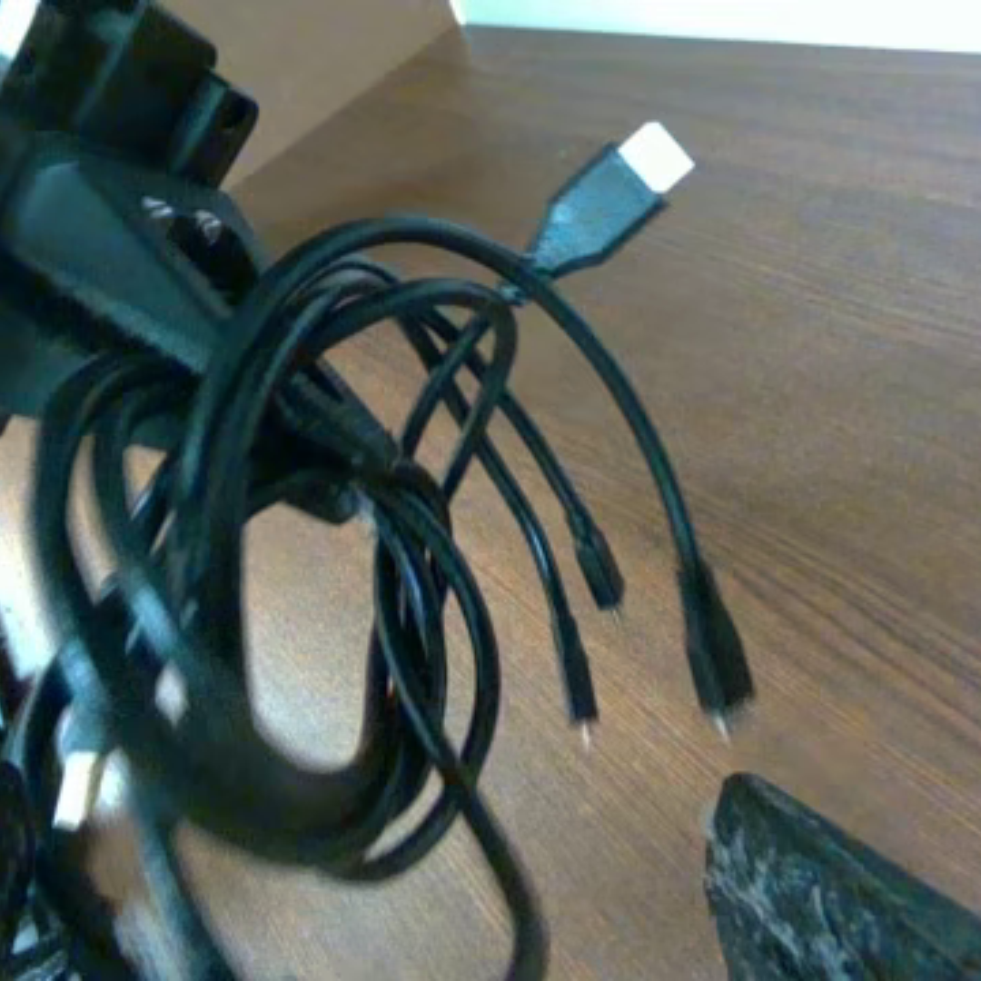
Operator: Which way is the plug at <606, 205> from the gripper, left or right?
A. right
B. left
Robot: A. right
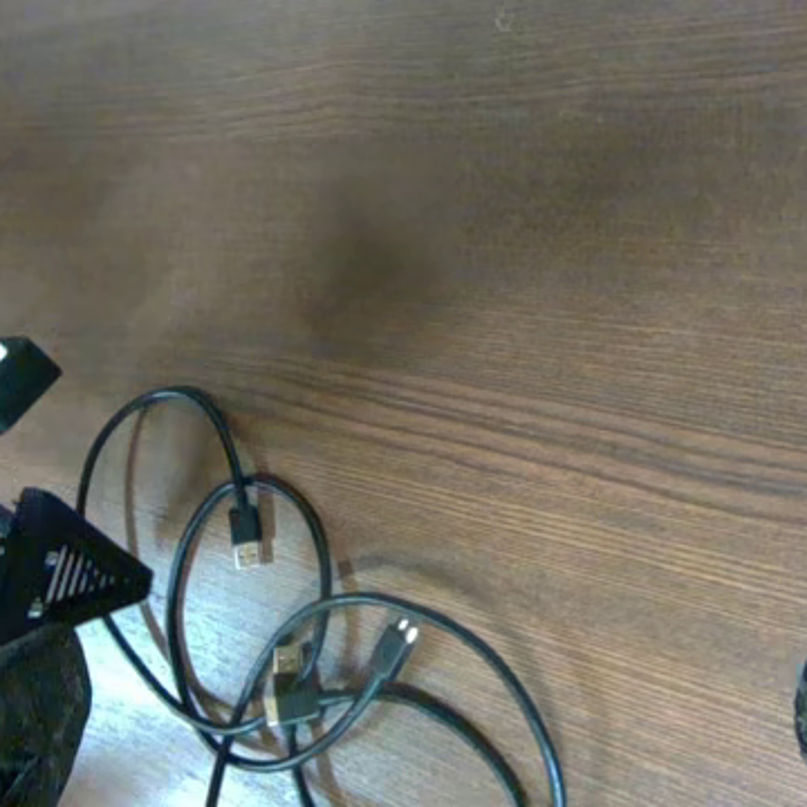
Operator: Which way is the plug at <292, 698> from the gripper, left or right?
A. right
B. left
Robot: B. left
